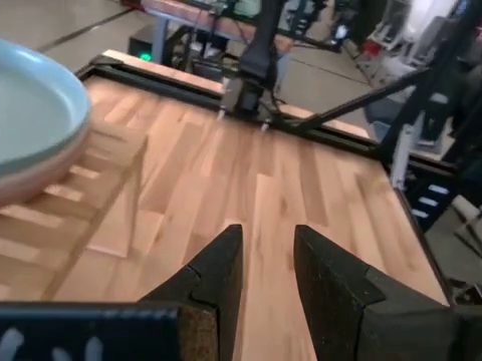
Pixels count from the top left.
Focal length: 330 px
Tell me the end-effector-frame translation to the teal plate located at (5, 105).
Left 198mm, then up 26mm, then forward 162mm
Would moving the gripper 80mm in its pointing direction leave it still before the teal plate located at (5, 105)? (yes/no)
Yes
